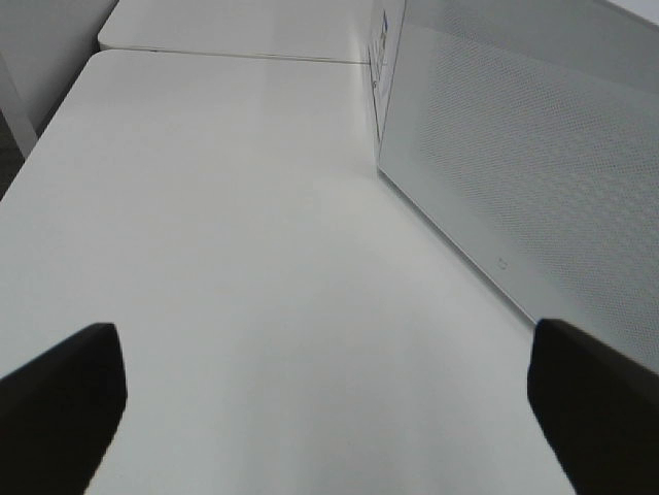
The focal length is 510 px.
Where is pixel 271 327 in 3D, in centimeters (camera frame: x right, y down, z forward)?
(-4.4, 7.9, 39.4)

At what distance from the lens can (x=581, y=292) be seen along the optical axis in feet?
1.138

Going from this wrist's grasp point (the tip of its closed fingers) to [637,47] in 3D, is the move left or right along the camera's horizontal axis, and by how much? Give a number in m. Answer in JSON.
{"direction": "right", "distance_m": 0.157}

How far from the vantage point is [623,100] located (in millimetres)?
275

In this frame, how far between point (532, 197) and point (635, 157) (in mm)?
81

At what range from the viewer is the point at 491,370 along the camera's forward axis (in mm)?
378

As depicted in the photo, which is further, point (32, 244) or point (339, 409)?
point (32, 244)

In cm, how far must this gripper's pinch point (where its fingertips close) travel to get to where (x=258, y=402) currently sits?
25.3

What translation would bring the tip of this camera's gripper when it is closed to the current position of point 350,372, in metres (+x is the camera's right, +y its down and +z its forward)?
(0.017, 0.076, 0.250)

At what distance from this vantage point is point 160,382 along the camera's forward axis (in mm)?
360

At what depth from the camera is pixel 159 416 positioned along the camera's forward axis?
343mm

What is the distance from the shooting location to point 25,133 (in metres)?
0.601

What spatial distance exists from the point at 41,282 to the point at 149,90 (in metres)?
0.287

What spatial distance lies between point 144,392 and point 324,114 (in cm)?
36.0

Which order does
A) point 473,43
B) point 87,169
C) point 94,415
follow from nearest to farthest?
point 94,415 → point 473,43 → point 87,169

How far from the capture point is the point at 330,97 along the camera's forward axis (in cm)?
61.4

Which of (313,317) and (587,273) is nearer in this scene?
(587,273)

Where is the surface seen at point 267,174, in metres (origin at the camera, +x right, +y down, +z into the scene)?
(-0.061, -0.051, 0.516)

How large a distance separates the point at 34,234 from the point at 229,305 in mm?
192

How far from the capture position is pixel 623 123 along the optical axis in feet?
0.916

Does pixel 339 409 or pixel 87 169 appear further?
pixel 87 169

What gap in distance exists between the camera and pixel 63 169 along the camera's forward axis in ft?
1.675

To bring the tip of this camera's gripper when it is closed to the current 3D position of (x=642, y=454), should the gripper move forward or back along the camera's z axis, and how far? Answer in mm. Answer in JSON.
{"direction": "back", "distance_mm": 37}

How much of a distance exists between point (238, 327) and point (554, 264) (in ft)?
0.776

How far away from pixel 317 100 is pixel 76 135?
0.883 ft

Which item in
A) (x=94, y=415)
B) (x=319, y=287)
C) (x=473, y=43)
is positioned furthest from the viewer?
(x=319, y=287)

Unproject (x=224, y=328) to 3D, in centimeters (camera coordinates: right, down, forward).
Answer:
(-7.9, 7.9, 39.2)
